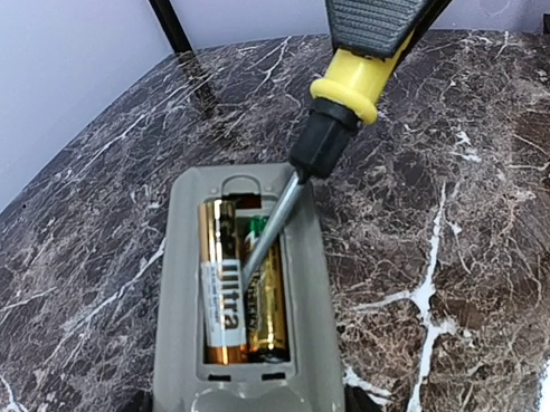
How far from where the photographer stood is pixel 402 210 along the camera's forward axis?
0.274 meters

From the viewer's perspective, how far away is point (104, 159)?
1.602 ft

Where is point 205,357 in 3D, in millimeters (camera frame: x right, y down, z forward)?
(-17, 37, 88)

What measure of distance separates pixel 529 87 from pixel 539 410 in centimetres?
31.3

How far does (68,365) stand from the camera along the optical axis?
0.257 metres

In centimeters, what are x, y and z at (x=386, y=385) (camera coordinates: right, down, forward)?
(6.3, 9.8, 19.0)

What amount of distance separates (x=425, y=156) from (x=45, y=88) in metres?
0.605

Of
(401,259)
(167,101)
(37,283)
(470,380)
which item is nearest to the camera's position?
(470,380)

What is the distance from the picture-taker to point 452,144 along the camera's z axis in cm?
30.6

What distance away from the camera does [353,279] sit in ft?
0.807

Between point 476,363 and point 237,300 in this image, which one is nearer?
point 237,300

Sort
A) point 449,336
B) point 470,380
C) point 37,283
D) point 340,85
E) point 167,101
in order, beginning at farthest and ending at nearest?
1. point 167,101
2. point 37,283
3. point 449,336
4. point 470,380
5. point 340,85

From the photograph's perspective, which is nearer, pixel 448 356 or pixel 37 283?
pixel 448 356

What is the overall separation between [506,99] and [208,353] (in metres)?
0.369

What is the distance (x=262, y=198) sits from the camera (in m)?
0.120

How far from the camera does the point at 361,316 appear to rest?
0.226 metres

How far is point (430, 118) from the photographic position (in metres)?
0.338

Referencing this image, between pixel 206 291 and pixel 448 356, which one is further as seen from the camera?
pixel 448 356

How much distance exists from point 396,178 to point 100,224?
299 mm

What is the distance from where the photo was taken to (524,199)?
24.2 cm

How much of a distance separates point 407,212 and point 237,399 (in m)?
0.223

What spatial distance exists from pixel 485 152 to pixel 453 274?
0.407 feet

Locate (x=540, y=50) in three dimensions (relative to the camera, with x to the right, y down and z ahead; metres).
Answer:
(0.327, -0.186, 0.365)
